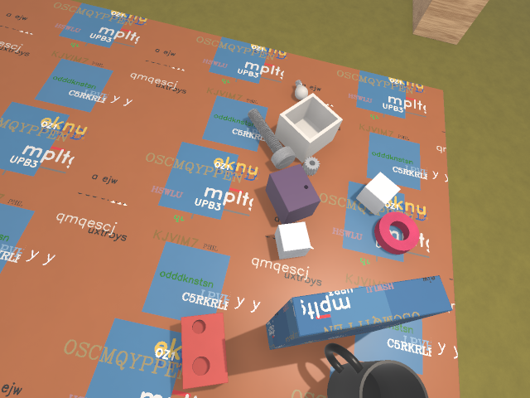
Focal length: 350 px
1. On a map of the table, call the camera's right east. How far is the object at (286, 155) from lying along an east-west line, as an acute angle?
60°
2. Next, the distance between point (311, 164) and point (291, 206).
12 cm
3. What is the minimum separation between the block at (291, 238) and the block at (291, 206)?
1 cm
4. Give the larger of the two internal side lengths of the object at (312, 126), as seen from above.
7 cm
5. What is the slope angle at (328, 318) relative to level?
0°
